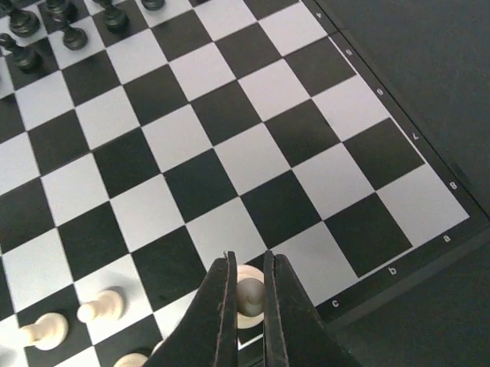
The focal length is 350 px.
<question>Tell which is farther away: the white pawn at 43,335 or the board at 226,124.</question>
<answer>board</answer>
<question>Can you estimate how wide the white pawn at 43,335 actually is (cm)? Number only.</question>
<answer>2.1</answer>
